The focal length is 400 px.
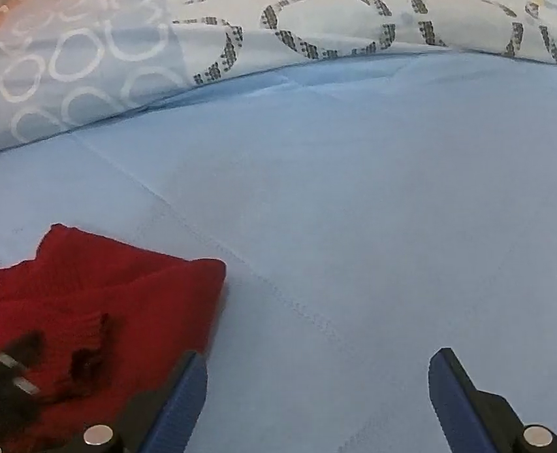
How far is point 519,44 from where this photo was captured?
18.55 inches

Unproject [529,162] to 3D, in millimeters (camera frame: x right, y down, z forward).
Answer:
(251, -70, 349)

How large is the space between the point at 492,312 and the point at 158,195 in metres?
0.315

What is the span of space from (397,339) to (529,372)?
0.094 m

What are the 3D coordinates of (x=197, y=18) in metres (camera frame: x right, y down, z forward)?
(-0.113, -0.279, 0.484)

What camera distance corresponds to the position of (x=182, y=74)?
0.488 meters

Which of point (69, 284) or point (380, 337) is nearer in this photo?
point (380, 337)

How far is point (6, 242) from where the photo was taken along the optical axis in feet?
1.243

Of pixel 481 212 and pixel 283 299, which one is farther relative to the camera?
pixel 481 212

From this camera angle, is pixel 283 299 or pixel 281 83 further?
pixel 281 83

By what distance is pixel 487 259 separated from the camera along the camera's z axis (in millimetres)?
280

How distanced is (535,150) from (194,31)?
0.432 m

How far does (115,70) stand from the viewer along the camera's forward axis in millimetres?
483

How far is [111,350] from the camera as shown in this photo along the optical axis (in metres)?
0.250

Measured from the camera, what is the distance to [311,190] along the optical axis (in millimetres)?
358

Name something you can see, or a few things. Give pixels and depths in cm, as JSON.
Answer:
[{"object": "folded patterned duvet", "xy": [281, 12], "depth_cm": 47.6}, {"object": "ribbed cuff", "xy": [91, 343], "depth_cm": 24.9}, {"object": "garment", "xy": [130, 294], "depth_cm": 28.2}]

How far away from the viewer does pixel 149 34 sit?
1.564ft

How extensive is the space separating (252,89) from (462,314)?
0.383 metres
